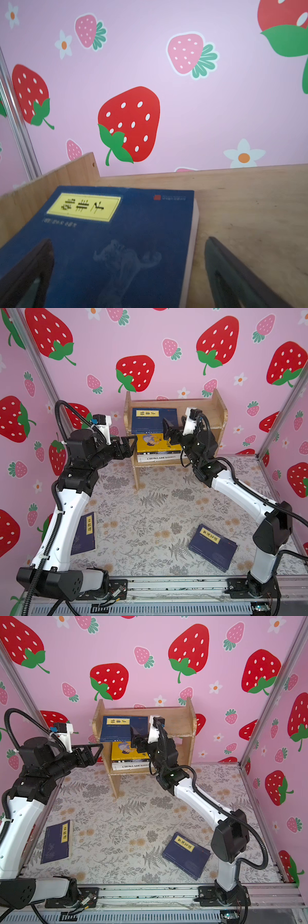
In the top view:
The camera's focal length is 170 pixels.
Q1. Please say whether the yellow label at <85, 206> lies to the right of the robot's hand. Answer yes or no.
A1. No

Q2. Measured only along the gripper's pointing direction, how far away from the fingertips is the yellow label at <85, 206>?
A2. Approx. 8.3 centimetres

